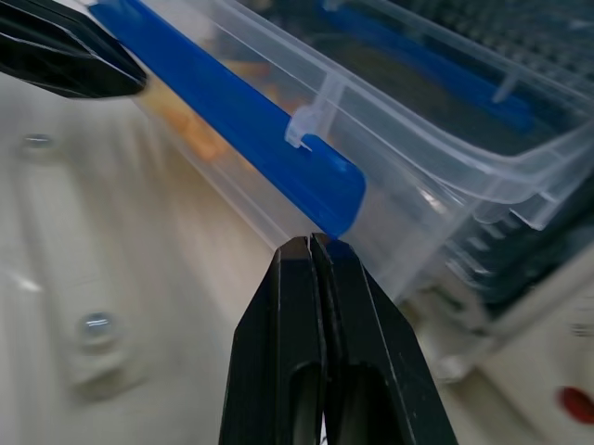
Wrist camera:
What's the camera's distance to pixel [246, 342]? 61 mm.
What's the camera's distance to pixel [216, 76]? 122 mm.
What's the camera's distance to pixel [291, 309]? 64 mm.
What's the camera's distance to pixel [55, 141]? 221 mm.
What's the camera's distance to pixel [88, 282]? 158 mm.
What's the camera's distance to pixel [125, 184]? 207 mm.
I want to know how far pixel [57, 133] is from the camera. 226 mm.
